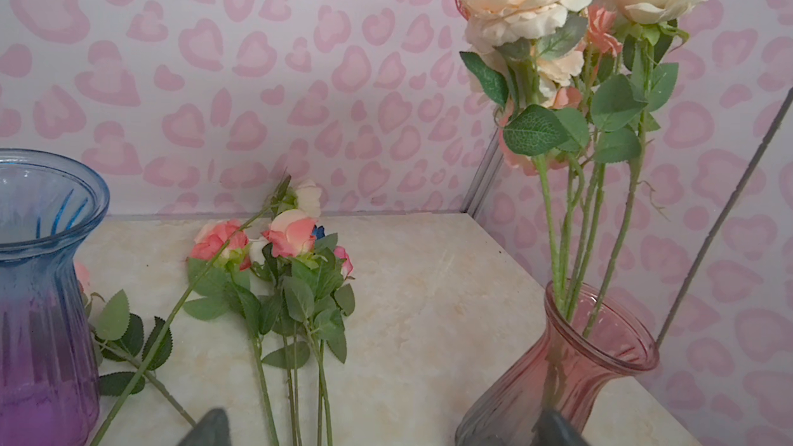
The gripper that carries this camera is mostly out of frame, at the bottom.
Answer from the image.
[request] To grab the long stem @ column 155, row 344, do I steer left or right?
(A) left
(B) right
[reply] A
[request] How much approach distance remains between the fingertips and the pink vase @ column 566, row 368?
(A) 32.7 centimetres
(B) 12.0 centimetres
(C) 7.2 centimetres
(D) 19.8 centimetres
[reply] D
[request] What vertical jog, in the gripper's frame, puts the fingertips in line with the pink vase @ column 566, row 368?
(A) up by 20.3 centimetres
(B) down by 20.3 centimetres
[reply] B
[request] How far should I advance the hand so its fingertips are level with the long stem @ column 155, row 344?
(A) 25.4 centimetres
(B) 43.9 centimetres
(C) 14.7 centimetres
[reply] A
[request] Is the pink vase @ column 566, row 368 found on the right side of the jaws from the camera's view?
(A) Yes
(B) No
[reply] A
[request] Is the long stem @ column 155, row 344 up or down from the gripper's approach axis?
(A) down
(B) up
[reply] A
